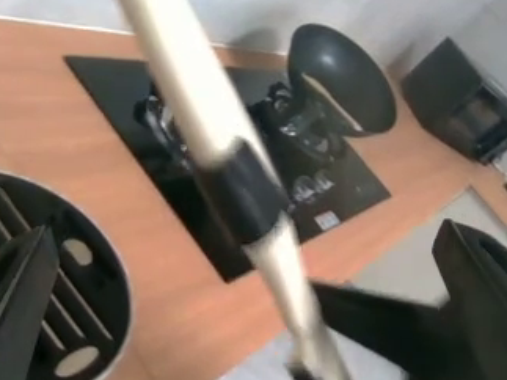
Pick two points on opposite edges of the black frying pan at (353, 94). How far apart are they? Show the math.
True span: about 29.0 cm
Endpoints: (291, 40), (391, 126)
Span in pixels = sqrt((391 - 291)^2 + (126 - 40)^2) = 132 px
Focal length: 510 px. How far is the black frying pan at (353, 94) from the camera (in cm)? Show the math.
Depth = focal length * true span / span in pixels = 510 * 29.0 / 132 = 112.0 cm
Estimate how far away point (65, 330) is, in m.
0.265
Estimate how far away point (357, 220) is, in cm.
104.8
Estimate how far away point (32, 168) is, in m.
0.595
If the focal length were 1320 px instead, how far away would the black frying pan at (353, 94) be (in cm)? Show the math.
Depth = focal length * true span / span in pixels = 1320 * 29.0 / 132 = 290.0 cm
